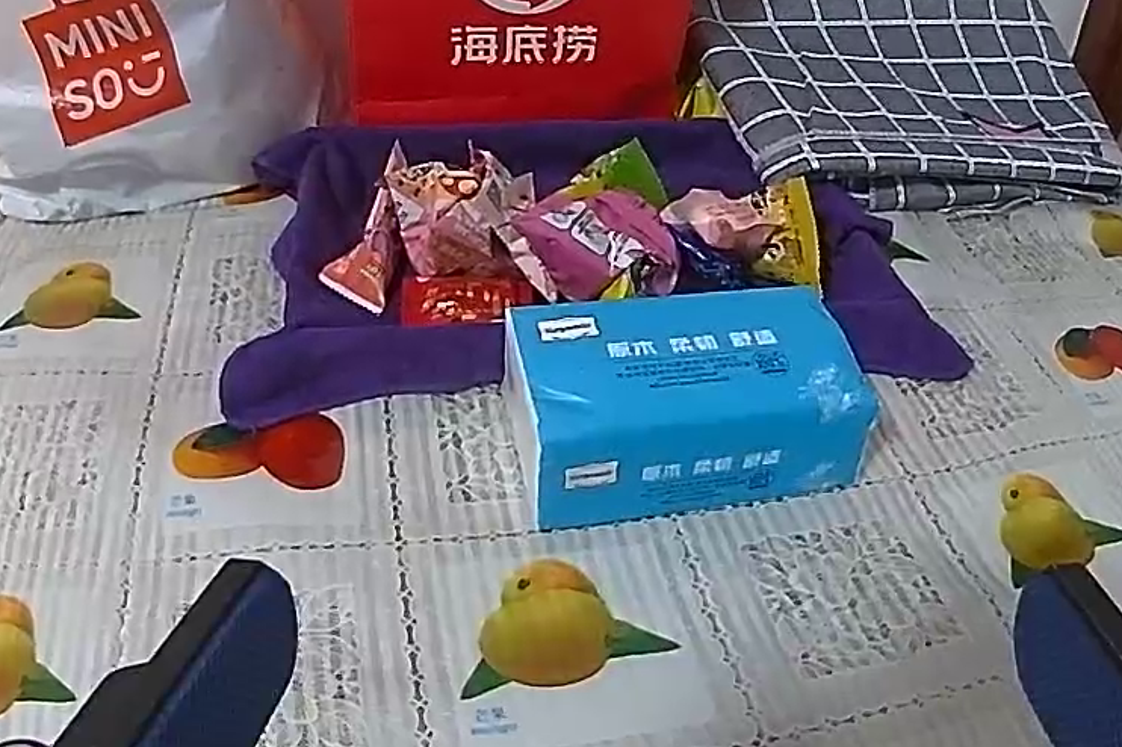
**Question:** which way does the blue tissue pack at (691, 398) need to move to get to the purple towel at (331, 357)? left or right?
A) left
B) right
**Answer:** A

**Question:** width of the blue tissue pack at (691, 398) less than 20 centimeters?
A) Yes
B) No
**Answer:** A

